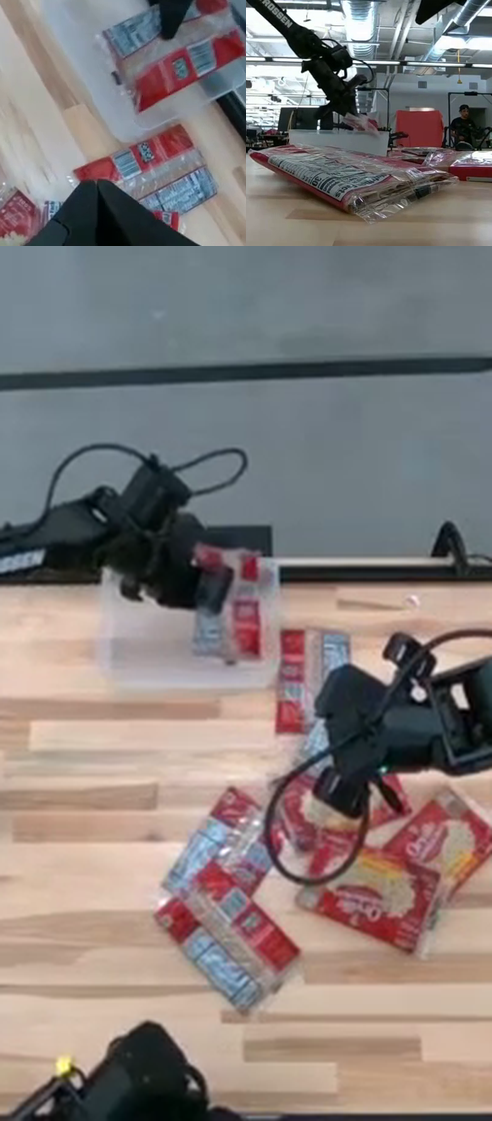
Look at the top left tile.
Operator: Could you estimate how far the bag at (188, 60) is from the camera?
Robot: Depth: 14.8 inches.
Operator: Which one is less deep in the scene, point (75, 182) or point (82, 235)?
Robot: point (82, 235)
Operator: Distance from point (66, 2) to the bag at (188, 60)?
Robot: It's about 9.3 inches.
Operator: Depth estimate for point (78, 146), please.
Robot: Close to 15.6 inches.
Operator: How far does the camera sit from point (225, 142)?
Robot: Somewhere near 19.2 inches.
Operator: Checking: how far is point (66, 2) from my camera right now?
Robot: Roughly 19.6 inches.
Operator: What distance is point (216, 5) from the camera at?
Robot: Somewhere near 14.5 inches.
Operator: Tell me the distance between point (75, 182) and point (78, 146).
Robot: I'd say 1.9 inches.
